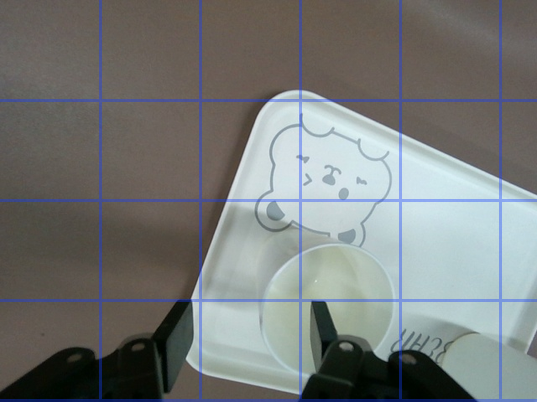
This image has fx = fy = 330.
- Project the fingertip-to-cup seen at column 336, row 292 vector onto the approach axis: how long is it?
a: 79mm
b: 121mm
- a
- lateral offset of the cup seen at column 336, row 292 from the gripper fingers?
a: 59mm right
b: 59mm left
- a
